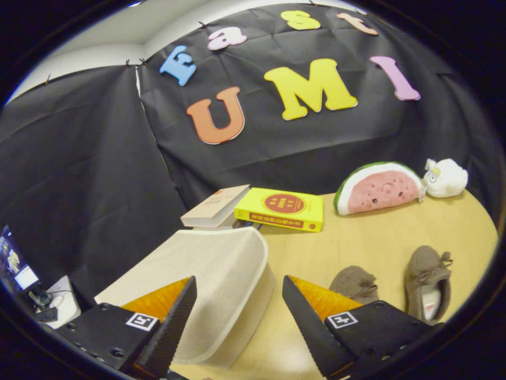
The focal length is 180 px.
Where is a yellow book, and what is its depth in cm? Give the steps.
Position in the image: (281, 209)
Edges: (238, 202), (322, 214)
Span in the image = √((322 - 238)² + (214 - 202)²) = 85 px
Real span ≈ 25.6 cm
Distance from the camera = focal length · real span / span in the image = 180 · 25.6 / 85 = 54.2 cm
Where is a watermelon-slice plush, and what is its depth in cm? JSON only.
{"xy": [377, 189], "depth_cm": 39.7}
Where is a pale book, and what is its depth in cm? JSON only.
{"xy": [215, 207], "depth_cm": 58.8}
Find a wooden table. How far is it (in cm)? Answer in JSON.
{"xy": [383, 240], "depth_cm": 31.1}
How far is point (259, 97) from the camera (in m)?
0.717
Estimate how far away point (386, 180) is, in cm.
38.1
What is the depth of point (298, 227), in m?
0.470
